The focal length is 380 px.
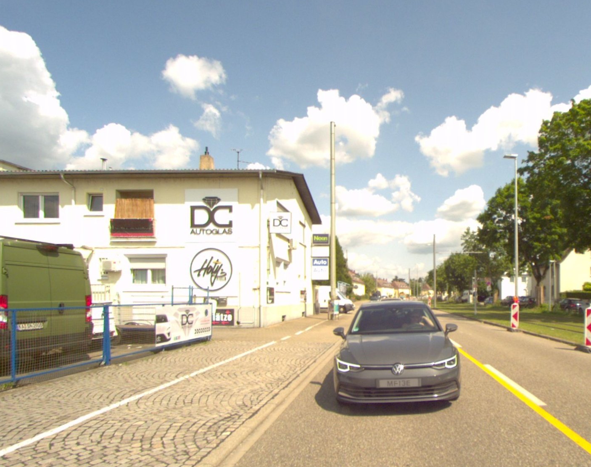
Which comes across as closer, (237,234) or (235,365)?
(235,365)

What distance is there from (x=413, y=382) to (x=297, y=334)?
12.3 meters

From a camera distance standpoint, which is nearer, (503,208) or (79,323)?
(79,323)

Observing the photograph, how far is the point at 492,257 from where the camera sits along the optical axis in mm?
54021

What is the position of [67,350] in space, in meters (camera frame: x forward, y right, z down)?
(8.26, -4.15, 2.29)

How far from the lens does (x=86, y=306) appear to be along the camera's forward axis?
9.84 metres

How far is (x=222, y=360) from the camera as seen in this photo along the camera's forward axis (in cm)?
999

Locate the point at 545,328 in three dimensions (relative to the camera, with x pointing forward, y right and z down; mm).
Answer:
(15509, 11810, 4334)

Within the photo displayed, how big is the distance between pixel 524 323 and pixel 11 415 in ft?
68.3

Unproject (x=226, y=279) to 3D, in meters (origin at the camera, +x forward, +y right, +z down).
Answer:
(19.00, -2.96, 2.23)

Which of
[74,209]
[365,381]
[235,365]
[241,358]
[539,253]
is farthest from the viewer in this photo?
[539,253]

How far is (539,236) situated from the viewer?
32.6m

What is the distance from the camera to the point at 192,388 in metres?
7.09

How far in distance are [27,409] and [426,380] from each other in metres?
5.79

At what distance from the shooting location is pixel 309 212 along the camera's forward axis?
1121 inches

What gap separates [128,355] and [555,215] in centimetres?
3607

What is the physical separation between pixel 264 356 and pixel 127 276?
39.7ft

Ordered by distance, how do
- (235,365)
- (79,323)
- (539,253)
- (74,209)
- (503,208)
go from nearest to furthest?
1. (79,323)
2. (235,365)
3. (74,209)
4. (539,253)
5. (503,208)

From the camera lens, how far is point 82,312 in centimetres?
965

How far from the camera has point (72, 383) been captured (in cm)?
798

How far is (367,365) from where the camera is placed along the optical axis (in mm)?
4654

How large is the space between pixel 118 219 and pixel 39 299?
12.3 meters

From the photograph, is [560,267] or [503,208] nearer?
[503,208]
